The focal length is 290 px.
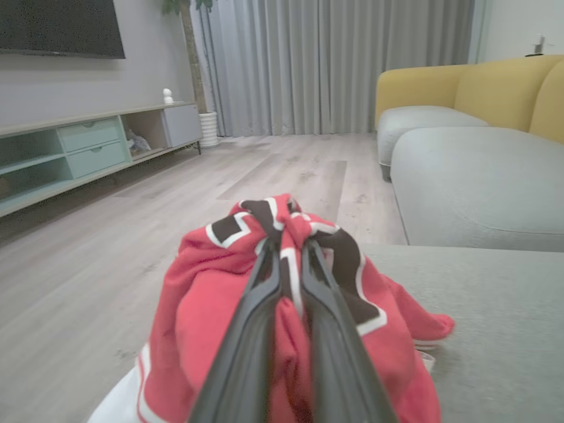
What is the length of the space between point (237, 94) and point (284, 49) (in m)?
0.797

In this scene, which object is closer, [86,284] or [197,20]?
[86,284]

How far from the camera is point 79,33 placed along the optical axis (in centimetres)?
195.0

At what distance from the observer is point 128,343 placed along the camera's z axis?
76.2 cm

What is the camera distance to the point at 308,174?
206.0 cm

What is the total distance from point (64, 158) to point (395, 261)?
1895 millimetres

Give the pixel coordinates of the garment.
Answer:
(208, 305)

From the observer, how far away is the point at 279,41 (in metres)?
3.396

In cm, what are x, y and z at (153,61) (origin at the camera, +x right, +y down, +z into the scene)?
(-120.8, -140.4, 274.4)

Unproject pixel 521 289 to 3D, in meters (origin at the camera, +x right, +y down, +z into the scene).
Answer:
(0.255, 0.083, 0.286)

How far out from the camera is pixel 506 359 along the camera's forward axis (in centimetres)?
21.2

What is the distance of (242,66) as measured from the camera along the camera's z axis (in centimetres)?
359.9

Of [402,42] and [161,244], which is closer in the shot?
[161,244]

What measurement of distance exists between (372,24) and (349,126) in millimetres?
1090

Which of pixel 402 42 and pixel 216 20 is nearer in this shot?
pixel 402 42

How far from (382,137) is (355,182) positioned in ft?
1.059

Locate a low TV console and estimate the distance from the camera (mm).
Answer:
(43, 153), 1638 mm

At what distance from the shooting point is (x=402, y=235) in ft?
3.823

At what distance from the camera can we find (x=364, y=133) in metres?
3.492
